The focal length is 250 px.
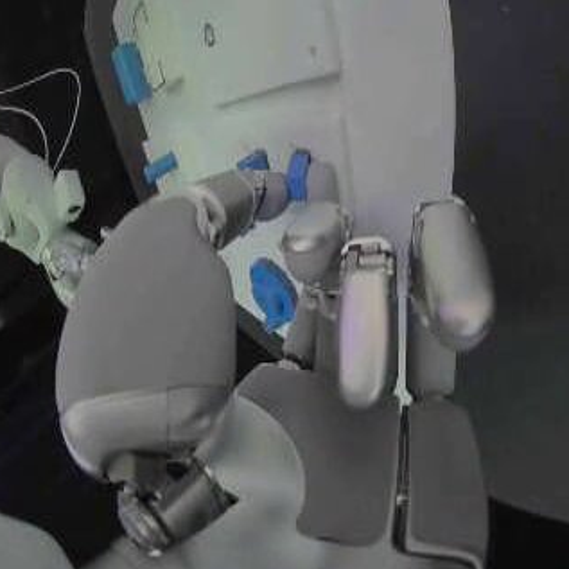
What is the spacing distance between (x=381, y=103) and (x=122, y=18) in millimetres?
332

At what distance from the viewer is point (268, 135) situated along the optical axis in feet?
0.454

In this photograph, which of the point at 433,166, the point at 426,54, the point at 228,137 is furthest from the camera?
the point at 228,137

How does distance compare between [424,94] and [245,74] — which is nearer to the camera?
[424,94]

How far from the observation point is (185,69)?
0.156 m

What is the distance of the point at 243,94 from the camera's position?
0.131 m

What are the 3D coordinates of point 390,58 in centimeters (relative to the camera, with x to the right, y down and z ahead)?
(4.5, -7.2, 7.6)

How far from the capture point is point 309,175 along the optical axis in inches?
4.75

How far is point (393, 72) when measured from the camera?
0.260 feet

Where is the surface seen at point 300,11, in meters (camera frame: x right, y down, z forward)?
(0.009, -0.097, 0.080)

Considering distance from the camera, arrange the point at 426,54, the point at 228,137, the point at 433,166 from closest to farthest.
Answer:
the point at 426,54, the point at 433,166, the point at 228,137

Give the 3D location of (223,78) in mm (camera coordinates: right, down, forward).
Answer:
(-40, -108, 133)

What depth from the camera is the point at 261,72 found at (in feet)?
0.371

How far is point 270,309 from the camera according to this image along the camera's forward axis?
235 mm

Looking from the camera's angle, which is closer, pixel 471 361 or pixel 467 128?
pixel 467 128

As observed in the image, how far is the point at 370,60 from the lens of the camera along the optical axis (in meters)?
0.082

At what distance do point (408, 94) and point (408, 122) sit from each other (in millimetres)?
10

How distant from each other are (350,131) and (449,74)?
0.171 ft

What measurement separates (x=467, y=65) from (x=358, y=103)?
51mm

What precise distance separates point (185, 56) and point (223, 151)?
72 millimetres

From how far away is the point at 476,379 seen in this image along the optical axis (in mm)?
134
